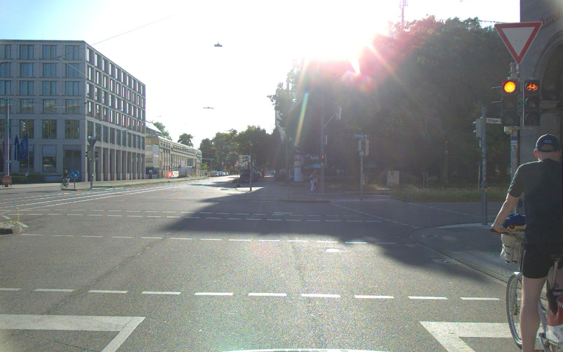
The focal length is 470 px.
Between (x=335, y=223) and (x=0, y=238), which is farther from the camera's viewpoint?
(x=335, y=223)

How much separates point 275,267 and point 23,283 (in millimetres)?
3768

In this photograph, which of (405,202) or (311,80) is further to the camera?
(311,80)

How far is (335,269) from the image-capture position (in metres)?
8.05

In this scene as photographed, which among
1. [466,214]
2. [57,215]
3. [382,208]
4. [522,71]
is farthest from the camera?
[382,208]

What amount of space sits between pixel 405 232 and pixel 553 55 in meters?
6.20

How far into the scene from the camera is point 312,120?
4580cm

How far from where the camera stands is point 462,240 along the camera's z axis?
11.4 m

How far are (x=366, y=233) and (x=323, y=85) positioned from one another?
131 feet

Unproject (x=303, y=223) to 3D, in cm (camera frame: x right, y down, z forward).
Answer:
(58, 155, 1544)

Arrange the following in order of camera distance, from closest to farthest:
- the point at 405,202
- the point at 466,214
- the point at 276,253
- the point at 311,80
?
1. the point at 276,253
2. the point at 466,214
3. the point at 405,202
4. the point at 311,80

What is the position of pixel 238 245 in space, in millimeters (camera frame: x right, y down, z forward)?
(-1050, 1521, 10441)

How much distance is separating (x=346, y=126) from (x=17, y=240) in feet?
117

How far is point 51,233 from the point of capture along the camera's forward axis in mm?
11521

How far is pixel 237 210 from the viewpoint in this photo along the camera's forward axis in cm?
1974

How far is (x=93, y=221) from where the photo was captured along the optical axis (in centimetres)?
1451

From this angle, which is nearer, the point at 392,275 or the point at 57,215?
the point at 392,275

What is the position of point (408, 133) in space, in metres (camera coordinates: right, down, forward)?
(10.88, -3.38, 42.29)

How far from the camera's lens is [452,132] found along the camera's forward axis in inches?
1699

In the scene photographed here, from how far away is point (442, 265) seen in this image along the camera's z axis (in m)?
8.53

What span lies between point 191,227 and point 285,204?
32.2 feet

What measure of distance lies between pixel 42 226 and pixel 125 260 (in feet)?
20.1

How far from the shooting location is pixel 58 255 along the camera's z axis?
28.6ft
